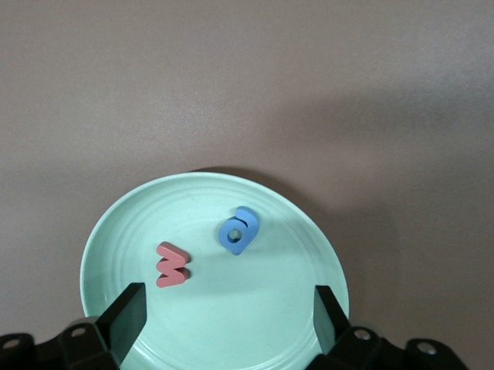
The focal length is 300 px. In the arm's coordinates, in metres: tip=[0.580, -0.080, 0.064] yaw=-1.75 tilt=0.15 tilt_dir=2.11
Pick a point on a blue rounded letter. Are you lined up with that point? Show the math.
Blue rounded letter: at (238, 230)
Where the gripper would land: (245, 253)
Offset right in the picture ≈ -0.004 m
Offset up in the picture ≈ 0.022 m
Picture right, in the arm's axes = (cos(yaw), sin(yaw)) = (cos(-1.75), sin(-1.75)) = (-0.178, -0.984)
Picture up, in the arm's axes = (-sin(yaw), cos(yaw)) = (0.984, -0.178)
Move = offset right · picture right + offset up · picture up = -0.004 · (-0.178, -0.984) + 0.022 · (0.984, -0.178) = (0.022, 0.000) m
New position = tip + move = (0.580, -0.080) + (0.022, 0.000) = (0.602, -0.080) m
Distance to move = √(0.022² + 0.000²) = 0.022 m
Lined up (within 0.02 m)? 0.022 ≥ 0.02, so no
